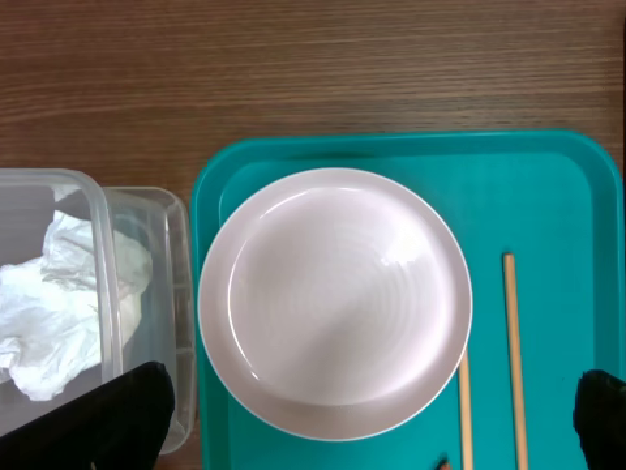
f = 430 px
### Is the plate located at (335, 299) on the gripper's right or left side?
Confirmed: left.

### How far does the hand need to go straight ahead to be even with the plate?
0.182 m or so.

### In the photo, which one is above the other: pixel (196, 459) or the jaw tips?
In the photo, the jaw tips are above pixel (196, 459).

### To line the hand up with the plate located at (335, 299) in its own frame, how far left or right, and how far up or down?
Go 0.028 m left and 0.102 m down.

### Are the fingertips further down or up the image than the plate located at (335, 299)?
In the image, the fingertips appear further down.

